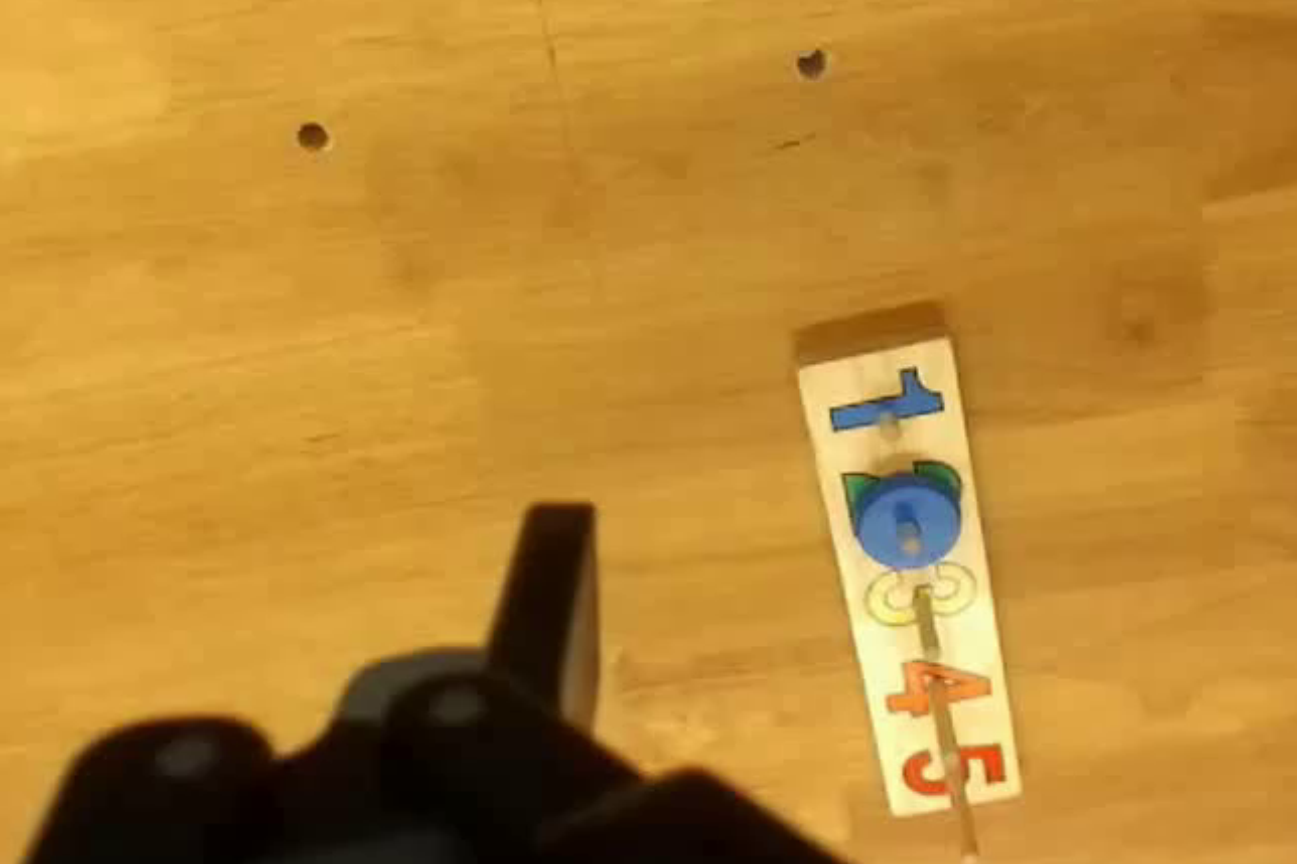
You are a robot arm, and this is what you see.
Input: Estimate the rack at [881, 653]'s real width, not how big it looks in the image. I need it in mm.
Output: around 54 mm
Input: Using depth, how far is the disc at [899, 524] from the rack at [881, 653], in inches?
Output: around 2.6 in
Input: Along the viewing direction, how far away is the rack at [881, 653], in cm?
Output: around 57.1 cm
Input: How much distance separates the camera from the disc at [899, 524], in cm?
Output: around 53.0 cm
